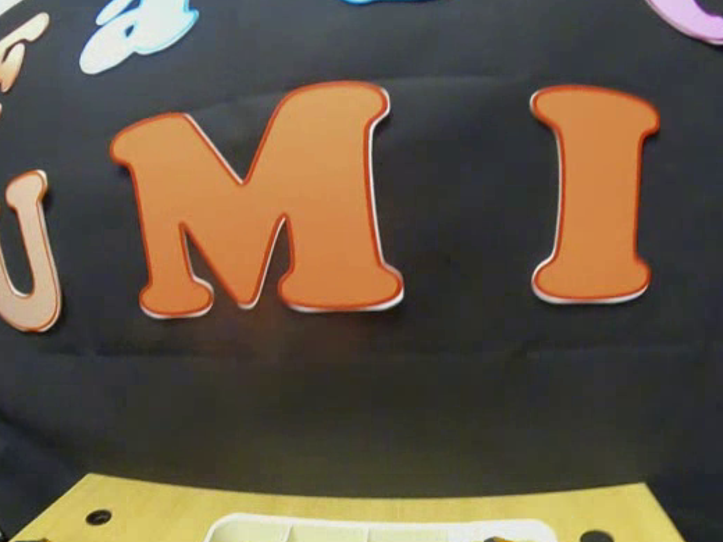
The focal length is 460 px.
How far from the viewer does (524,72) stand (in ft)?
1.53

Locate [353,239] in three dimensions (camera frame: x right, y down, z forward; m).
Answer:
(-0.009, -0.043, 0.536)

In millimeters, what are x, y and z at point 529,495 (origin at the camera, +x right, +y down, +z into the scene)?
(276, 393, 600)

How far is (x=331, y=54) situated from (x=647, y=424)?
2.338ft

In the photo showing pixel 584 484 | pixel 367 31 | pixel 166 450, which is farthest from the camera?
pixel 166 450

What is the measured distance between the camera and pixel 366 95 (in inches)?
19.46

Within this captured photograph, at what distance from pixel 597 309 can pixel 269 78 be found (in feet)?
1.70

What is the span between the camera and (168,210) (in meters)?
0.56

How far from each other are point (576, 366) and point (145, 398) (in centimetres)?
65.9

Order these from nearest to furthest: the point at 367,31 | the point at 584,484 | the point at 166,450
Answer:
the point at 367,31
the point at 584,484
the point at 166,450

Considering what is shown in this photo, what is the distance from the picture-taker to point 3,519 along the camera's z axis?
739mm

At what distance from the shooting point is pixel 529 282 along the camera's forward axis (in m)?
0.52

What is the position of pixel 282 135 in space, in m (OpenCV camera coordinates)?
(-0.091, -0.188, 0.515)

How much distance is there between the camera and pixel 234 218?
21.68 inches

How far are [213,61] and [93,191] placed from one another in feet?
0.88

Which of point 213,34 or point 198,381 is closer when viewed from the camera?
point 213,34

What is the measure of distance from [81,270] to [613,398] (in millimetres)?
819

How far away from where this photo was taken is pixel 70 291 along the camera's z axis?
24.47 inches

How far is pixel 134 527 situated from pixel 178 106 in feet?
2.50

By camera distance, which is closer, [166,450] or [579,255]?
[579,255]

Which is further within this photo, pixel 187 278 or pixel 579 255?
pixel 187 278

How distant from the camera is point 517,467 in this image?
584 mm

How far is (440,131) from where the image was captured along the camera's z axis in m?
0.50
